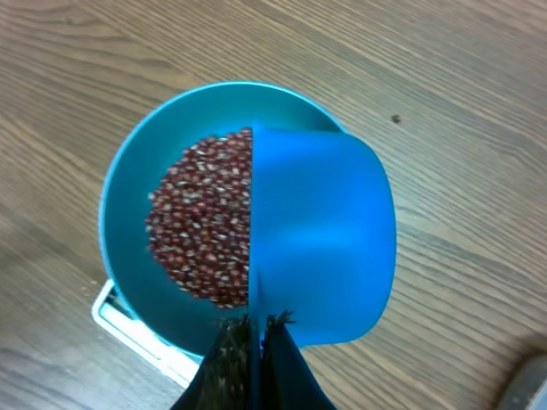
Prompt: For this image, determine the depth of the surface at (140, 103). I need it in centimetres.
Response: 33.1 cm, roughly.

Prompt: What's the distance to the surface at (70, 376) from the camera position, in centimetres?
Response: 31.9 cm from the camera.

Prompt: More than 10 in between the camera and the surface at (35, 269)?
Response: yes

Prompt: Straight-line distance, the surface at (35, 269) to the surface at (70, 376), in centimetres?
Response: It comes to 10.0 cm.

